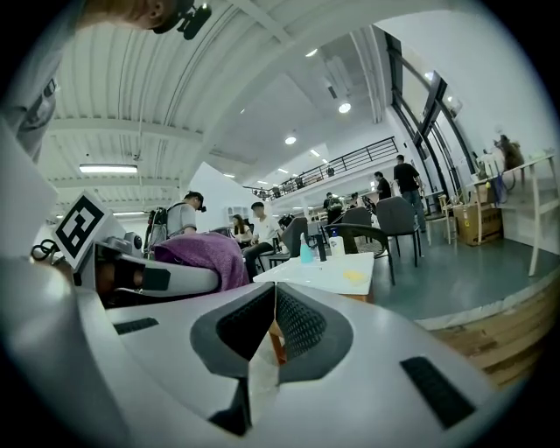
* **point (246, 143) camera range:** 5.06 m
* **camera-to-point (266, 233) distance:** 2.03 m
* **measured depth of point (294, 293):** 0.08 m
* **point (252, 141) distance to camera:** 5.01 m
* **farther item, point (346, 108) vs point (162, 266):** Point (346, 108)
* **point (347, 233) z distance from camera:** 0.87 m
